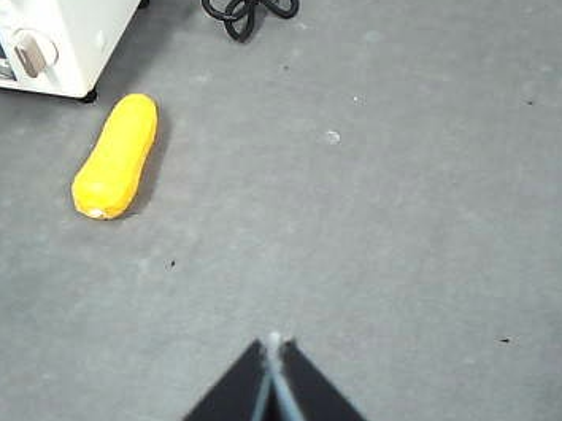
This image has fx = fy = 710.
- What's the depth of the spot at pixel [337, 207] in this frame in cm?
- From the lens, the spot at pixel [337, 207] is about 57.1 centimeters away.
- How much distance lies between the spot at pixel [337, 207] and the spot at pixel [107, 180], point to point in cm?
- The spot at pixel [337, 207] and the spot at pixel [107, 180] sit about 18.1 centimeters from each other.
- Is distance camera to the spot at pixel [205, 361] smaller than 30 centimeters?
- no
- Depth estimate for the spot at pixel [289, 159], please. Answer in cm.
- The depth of the spot at pixel [289, 159] is 60.2 centimeters.
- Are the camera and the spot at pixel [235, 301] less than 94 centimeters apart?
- yes
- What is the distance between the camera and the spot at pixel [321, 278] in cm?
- By my estimate, the spot at pixel [321, 278] is 53.1 centimeters from the camera.
